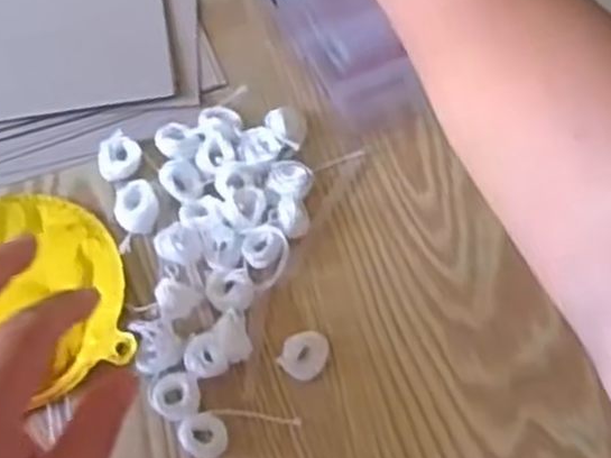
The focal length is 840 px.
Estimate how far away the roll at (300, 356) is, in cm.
38.0
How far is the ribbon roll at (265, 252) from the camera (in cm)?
39.6
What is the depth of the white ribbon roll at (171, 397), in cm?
37.3
